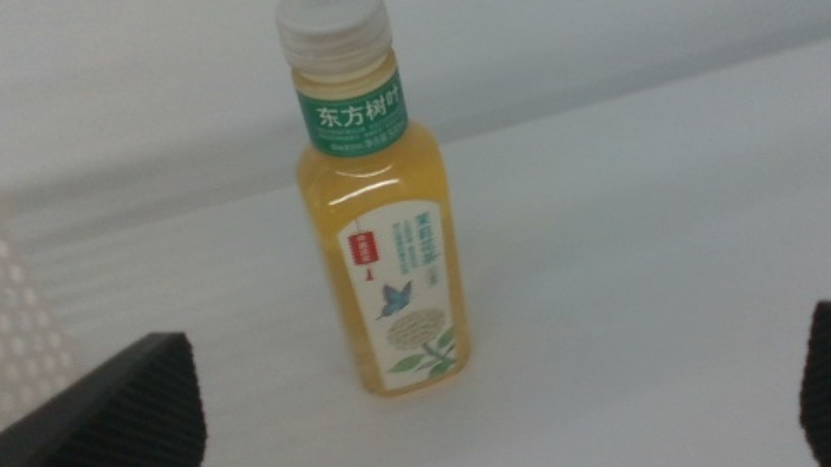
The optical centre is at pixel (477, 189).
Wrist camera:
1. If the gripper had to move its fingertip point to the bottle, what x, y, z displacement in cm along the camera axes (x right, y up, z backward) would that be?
(-4.6, 3.6, -18.4)
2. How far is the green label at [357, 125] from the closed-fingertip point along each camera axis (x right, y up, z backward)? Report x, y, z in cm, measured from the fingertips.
(-4.9, 5.3, -17.2)
